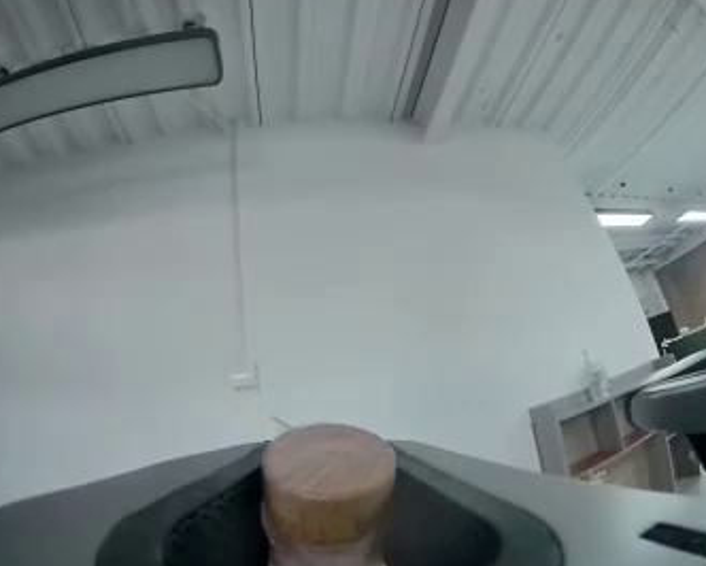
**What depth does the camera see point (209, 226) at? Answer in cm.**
124.2 cm.

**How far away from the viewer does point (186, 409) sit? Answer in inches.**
36.7 in.

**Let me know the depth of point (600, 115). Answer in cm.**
193.1 cm.

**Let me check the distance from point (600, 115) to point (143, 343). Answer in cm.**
312.4 cm.

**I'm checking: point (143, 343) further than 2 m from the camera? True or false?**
False.

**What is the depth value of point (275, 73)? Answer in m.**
1.320 m.

